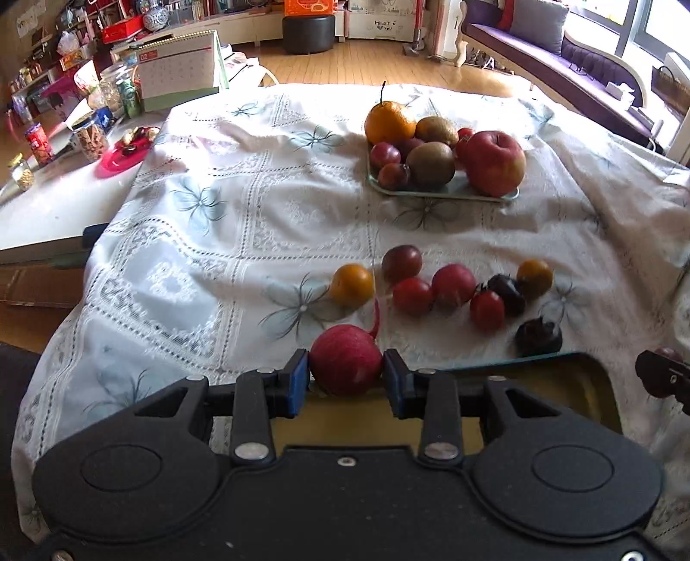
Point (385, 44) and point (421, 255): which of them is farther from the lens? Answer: point (385, 44)
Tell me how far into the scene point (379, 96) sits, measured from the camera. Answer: 0.534 meters
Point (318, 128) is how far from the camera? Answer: 0.409 meters
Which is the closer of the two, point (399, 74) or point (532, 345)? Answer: point (532, 345)
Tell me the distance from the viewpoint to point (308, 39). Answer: 1.771 meters
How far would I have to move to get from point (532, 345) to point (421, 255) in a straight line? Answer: 0.142 meters
